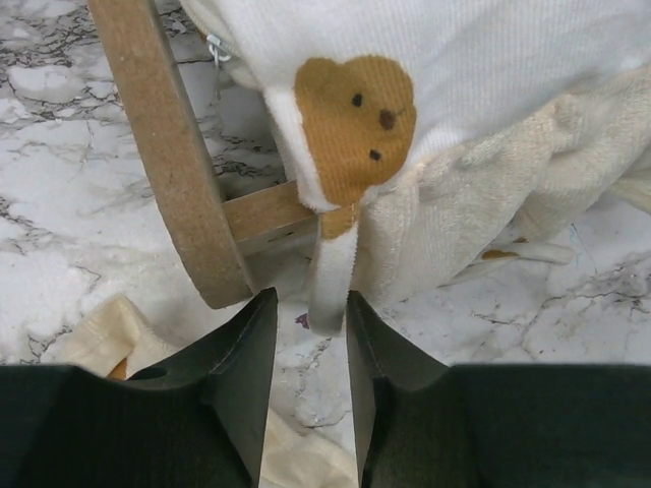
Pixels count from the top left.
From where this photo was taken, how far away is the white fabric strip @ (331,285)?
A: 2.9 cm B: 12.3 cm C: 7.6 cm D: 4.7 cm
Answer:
B
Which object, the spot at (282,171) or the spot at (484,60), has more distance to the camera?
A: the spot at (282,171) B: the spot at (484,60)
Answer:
A
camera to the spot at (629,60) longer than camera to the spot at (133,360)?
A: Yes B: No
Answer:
B
